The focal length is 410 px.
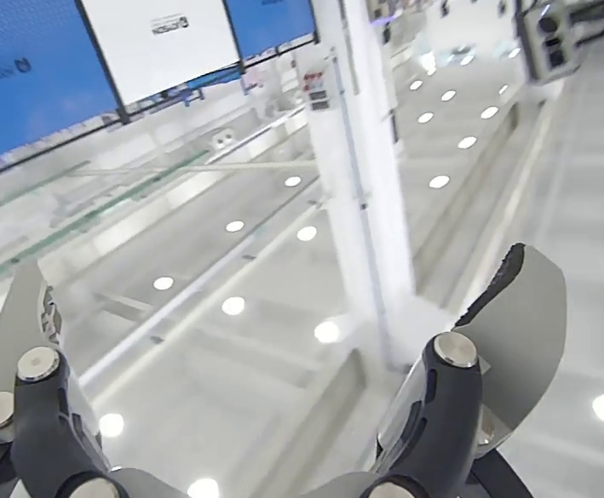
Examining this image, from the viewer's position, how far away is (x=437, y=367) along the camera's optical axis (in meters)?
0.083

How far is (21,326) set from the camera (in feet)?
0.303

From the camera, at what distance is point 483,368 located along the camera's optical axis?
0.086 meters

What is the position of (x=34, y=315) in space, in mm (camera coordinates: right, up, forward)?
(-67, -17, 94)

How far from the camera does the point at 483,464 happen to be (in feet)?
0.286

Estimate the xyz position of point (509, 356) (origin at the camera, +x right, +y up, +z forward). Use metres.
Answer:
(0.041, -0.022, 0.086)

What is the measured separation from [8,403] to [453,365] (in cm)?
9.1

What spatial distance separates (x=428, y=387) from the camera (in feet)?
0.262

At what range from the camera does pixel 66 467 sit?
67mm

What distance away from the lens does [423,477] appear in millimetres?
66

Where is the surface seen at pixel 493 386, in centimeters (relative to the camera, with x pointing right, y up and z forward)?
(3.8, -2.8, 8.5)

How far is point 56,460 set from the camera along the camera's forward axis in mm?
68

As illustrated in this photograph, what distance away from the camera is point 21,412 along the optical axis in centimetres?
7.5
